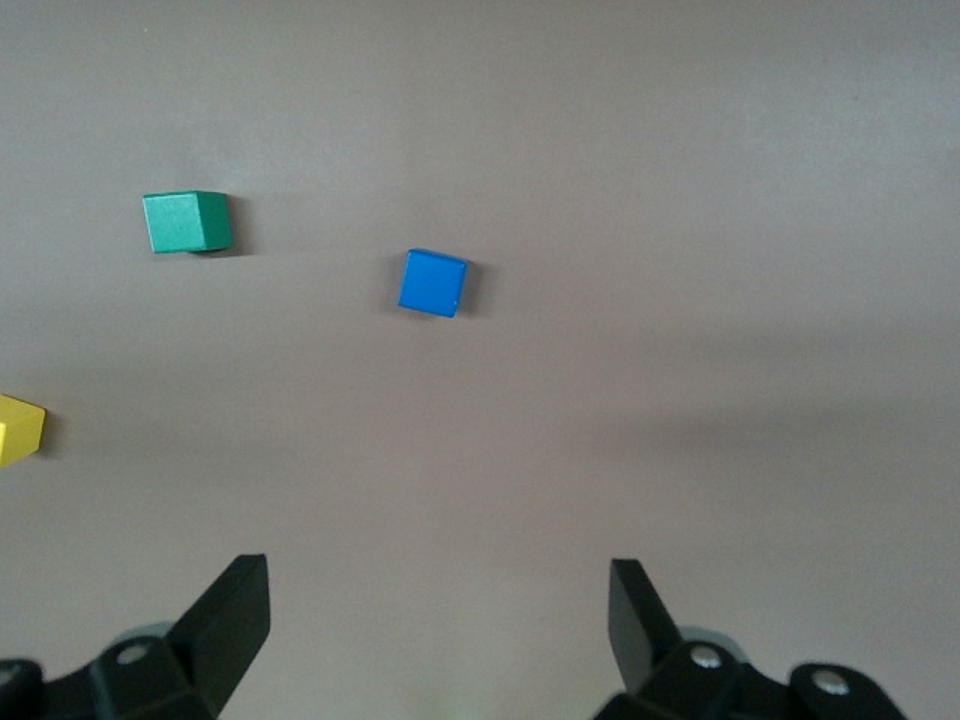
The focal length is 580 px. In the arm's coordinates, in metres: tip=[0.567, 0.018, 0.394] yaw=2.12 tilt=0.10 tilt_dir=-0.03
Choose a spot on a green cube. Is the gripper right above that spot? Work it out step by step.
Green cube: pixel (186, 222)
Going straight down, the gripper lands at: (491, 340)
Offset right in the picture ≈ -0.260 m
Offset up in the picture ≈ 0.112 m
Picture right, in the arm's axes = (cos(yaw), sin(yaw)) = (cos(2.12), sin(2.12)) = (-0.522, 0.853)
Picture up, in the arm's axes = (-sin(yaw), cos(yaw)) = (-0.853, -0.522)
Move = offset right * picture right + offset up * picture up = -0.260 * (-0.522, 0.853) + 0.112 * (-0.853, -0.522) = (0.040, -0.280) m
Goal = tip + move = (0.567, 0.018) + (0.040, -0.280) = (0.607, -0.262) m
Distance to move = sqrt(0.040^2 + (-0.280)^2) = 0.283 m
Lined up (within 0.02 m)? 0.283 >= 0.02, so no
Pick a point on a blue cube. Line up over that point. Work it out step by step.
Blue cube: pixel (434, 282)
Going straight down, the gripper lands at: (491, 340)
Offset right in the picture ≈ -0.046 m
Offset up in the picture ≈ 0.059 m
Picture right, in the arm's axes = (cos(yaw), sin(yaw)) = (cos(2.12), sin(2.12)) = (-0.522, 0.853)
Picture up, in the arm's axes = (-sin(yaw), cos(yaw)) = (-0.853, -0.522)
Move = offset right * picture right + offset up * picture up = -0.046 * (-0.522, 0.853) + 0.059 * (-0.853, -0.522) = (-0.026, -0.070) m
Goal = tip + move = (0.567, 0.018) + (-0.026, -0.070) = (0.541, -0.052) m
Distance to move = sqrt((-0.026)^2 + (-0.070)^2) = 0.075 m
Lined up before moving (within 0.02 m)? 0.075 >= 0.02, so no
